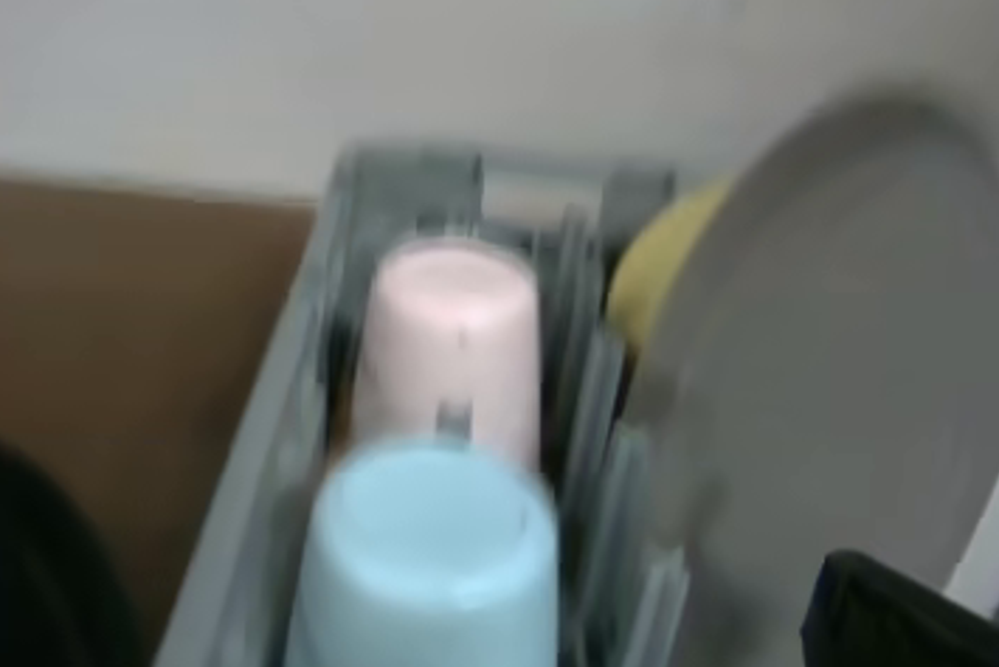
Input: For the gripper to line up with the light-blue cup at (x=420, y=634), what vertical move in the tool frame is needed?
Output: Down by 8.8 cm.
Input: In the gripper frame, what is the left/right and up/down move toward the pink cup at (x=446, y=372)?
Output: Right by 2.5 cm, down by 8.8 cm.
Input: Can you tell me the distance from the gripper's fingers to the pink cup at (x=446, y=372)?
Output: 20.7 cm.
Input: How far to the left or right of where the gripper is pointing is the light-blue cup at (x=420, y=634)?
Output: Right by 1.2 cm.
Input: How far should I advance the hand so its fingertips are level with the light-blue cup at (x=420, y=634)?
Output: 7.6 cm.
